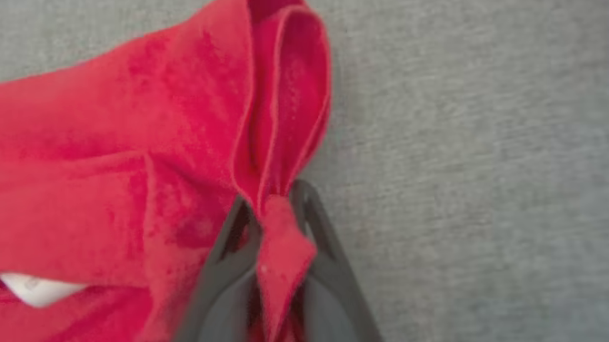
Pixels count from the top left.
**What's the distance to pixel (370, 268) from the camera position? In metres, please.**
0.114 m

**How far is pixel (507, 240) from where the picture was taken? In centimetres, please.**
11.1 cm

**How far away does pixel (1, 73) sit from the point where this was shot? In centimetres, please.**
14.9 cm

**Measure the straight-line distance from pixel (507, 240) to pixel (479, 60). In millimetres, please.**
47 mm

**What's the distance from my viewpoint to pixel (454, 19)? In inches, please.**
5.0 in

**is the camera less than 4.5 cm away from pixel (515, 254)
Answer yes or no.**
No

